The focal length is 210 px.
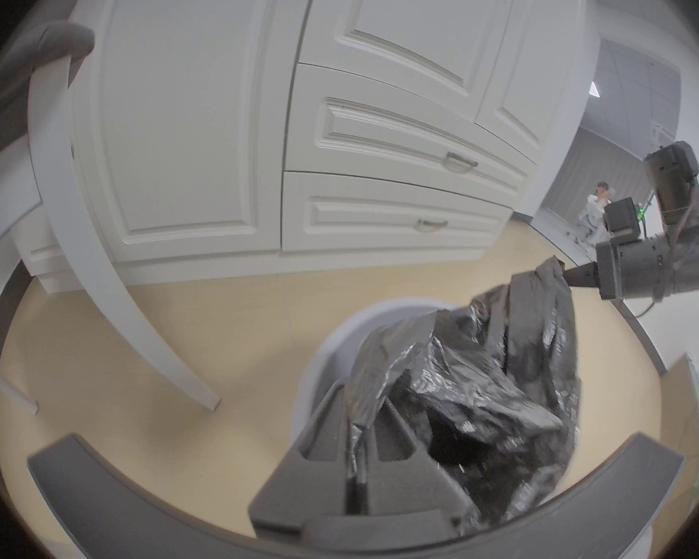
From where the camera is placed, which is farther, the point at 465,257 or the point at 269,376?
the point at 465,257

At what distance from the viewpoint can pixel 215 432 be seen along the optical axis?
0.242 metres

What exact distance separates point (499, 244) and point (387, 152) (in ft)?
3.395

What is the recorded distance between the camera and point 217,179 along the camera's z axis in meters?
0.302

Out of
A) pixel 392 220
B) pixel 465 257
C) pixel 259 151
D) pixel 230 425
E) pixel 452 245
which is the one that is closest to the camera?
pixel 230 425

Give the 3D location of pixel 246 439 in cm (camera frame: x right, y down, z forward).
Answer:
(-16.0, 24.5, 24.8)

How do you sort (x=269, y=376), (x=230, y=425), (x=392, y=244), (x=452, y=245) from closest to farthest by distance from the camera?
(x=230, y=425) → (x=269, y=376) → (x=392, y=244) → (x=452, y=245)

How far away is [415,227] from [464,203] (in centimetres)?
17.1

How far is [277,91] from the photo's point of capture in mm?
237

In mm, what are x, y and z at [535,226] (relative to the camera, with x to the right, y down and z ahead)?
(2068, -583, 1735)

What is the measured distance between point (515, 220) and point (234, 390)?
7.765ft

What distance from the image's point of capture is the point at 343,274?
56.3cm

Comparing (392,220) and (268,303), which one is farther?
(392,220)

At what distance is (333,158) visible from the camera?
0.345m

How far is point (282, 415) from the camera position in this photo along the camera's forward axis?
0.289 metres

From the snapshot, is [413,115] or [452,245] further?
[452,245]

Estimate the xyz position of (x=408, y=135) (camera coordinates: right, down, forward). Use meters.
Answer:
(0.116, -0.285, 0.347)

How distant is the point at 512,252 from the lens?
980 mm

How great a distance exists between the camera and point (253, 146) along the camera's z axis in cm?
28.6

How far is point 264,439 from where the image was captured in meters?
0.256

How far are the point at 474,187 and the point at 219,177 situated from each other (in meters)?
0.614

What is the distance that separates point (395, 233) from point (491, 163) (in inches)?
13.47

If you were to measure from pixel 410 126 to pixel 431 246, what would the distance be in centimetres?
38.2
